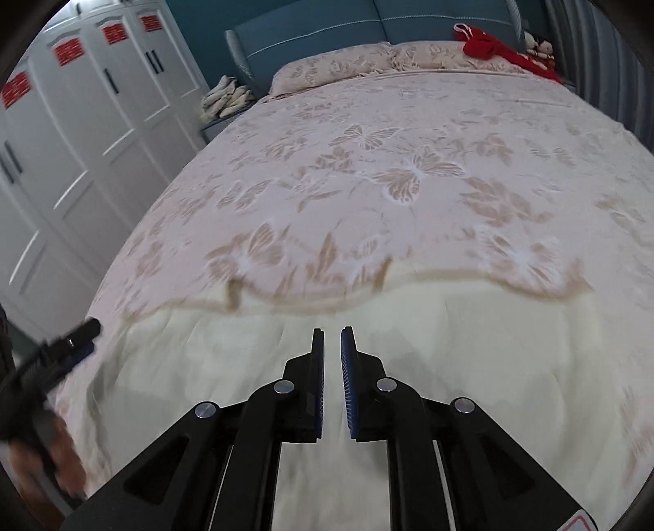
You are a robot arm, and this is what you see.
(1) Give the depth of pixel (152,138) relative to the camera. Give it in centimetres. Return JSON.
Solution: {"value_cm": 110.0}
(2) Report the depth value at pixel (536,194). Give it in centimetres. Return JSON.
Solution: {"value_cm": 24.5}
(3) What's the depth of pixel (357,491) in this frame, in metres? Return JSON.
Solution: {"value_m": 0.132}
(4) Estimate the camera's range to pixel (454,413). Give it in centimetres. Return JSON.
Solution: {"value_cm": 6.0}
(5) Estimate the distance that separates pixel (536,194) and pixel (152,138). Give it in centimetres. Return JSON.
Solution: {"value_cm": 175.7}
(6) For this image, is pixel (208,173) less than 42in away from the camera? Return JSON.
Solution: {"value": true}
